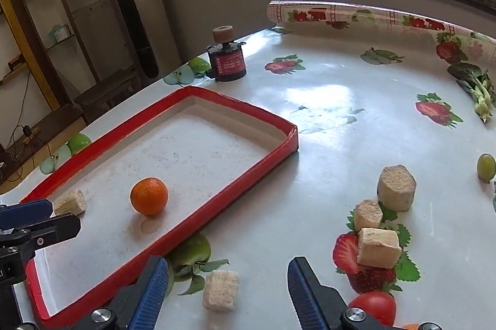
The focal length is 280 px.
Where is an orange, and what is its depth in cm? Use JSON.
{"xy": [148, 195], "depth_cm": 24.2}
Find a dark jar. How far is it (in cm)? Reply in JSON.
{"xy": [227, 62], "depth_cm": 41.3}
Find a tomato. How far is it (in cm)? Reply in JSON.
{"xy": [378, 303], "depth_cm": 14.0}
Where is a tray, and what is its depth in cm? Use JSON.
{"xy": [210, 145], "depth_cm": 31.8}
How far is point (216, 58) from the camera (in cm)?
41.1
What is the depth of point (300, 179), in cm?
25.7
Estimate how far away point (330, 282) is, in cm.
18.3
